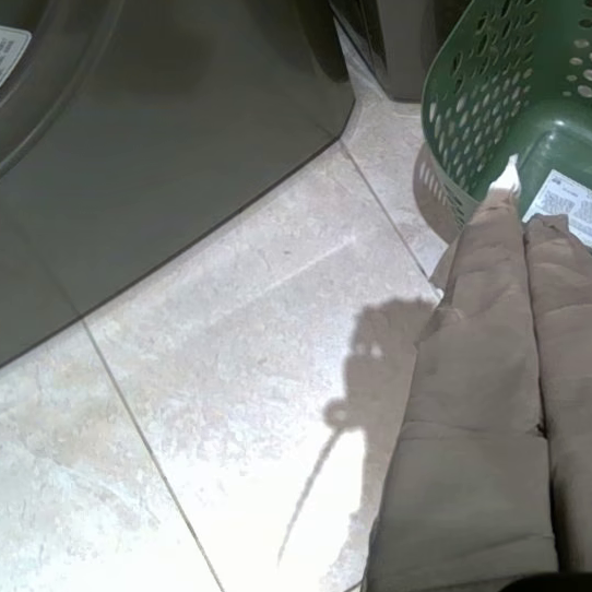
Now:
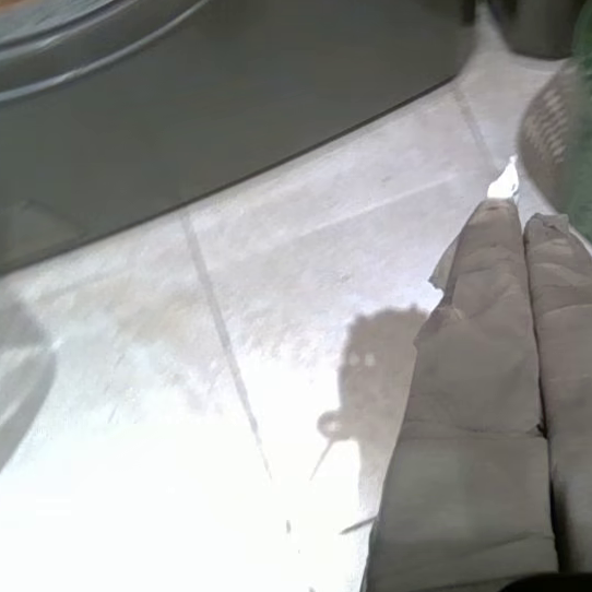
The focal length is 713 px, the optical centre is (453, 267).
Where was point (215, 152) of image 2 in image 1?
[98, 263]
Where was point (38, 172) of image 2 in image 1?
out of view
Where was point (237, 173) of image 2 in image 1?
[130, 275]
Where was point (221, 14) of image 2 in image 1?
[54, 144]
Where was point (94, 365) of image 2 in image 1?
[15, 498]
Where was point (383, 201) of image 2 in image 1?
[288, 275]
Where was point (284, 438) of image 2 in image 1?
[224, 538]
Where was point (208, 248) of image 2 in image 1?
[115, 355]
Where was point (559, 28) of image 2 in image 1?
[433, 73]
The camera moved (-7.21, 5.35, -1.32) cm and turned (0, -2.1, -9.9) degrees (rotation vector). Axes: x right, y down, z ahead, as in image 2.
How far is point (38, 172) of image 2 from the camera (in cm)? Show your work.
Same point in image 1: out of view, so can't triangulate
Depth by eye: about 59.6 cm
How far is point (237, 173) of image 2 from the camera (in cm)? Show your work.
Same point in image 1: (130, 275)
Lens distortion: small
With the camera's turn undone = (130, 275) rotated by (0, 2.1, 9.9) degrees = (164, 222)
Disparity in x = 164 - 237 = -73 px
Pixels from centre = 164 - 453 = -289 px
Depth = (focal length * move right - pixels from centre * move ahead) / disparity = (713 * (-7.21) - (-289) * (-1.32)) / (-73) = (-5140.73 - 381.48) / (-73) = -5522.21 / (-73) = 75.6 cm
